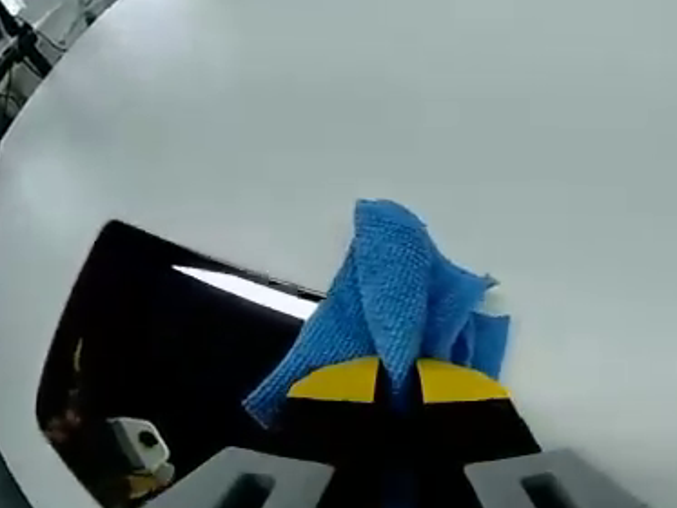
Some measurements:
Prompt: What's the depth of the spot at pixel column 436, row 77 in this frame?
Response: Around 7.7 inches.

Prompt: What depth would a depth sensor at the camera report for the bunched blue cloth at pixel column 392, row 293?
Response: Around 4.3 inches.

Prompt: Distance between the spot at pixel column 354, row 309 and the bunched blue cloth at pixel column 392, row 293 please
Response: Around 0.6 inches.

